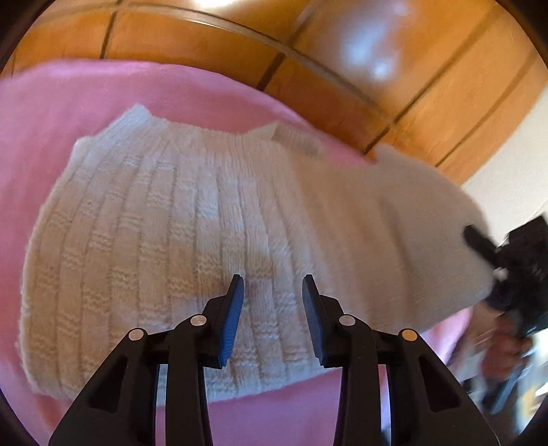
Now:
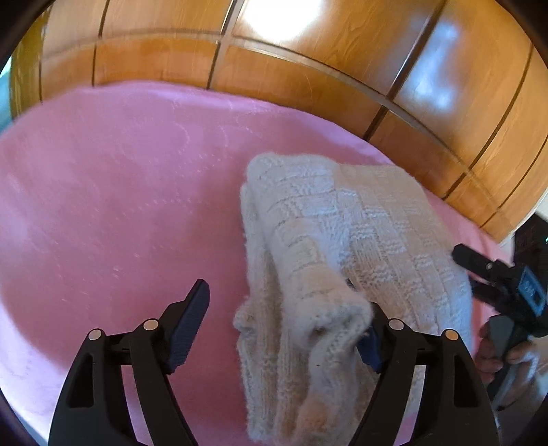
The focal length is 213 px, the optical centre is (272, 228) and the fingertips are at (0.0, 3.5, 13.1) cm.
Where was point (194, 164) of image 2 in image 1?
[45, 135]
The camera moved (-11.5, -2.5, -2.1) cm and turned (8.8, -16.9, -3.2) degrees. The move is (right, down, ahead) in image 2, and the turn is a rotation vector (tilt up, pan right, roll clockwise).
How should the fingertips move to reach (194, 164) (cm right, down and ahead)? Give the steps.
Match in image 1: (45, 135)
Lens distortion: too large to triangulate
Depth by eye ~ 21.0 cm
Right of the camera ~ -8.5 cm
Down from the camera ~ -6.8 cm
Offset = (right, down, depth) - fingertips = (-8.5, -6.8, 21.0) - (0.0, 3.5, 13.1) = (-8.5, -10.3, 7.9) cm
Would closing now pinch that exact spot? no
